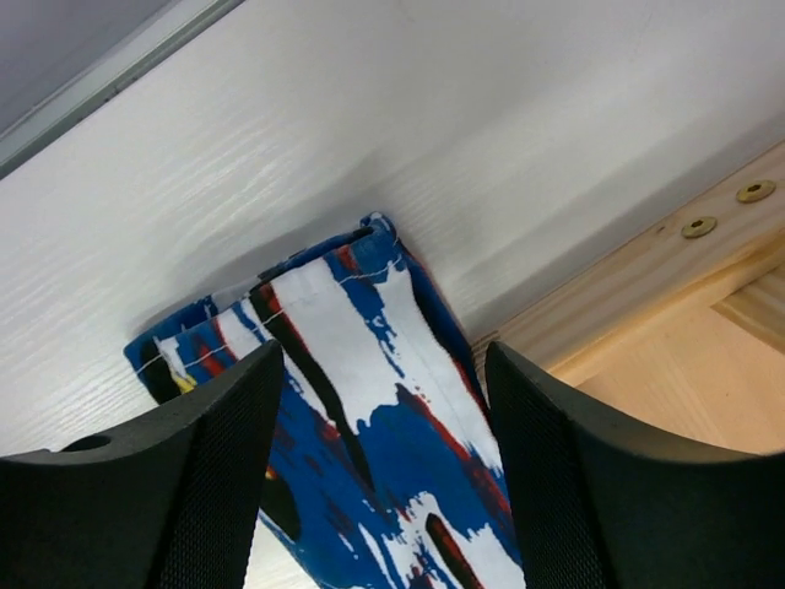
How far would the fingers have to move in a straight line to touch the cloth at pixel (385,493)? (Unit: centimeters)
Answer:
It measures 13.4 centimeters.
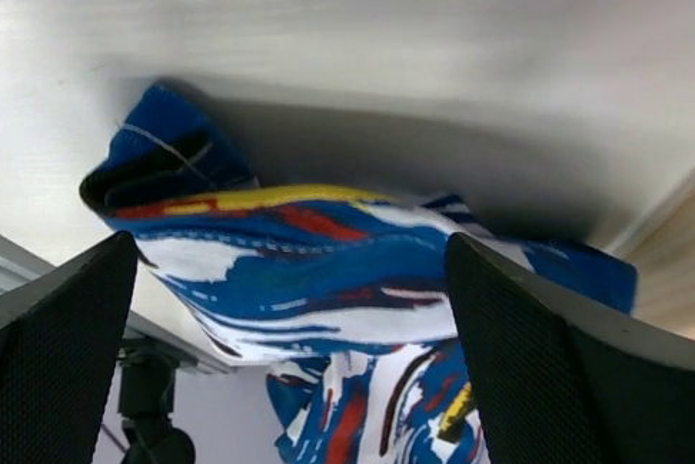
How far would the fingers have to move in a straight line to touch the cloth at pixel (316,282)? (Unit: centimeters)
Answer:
It measures 4.2 centimeters.
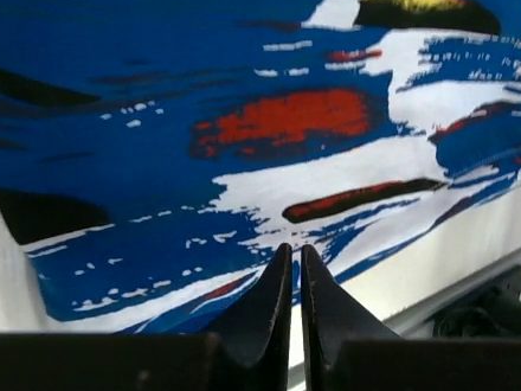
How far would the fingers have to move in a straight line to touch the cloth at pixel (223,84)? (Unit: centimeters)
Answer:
It measures 8.8 centimeters.
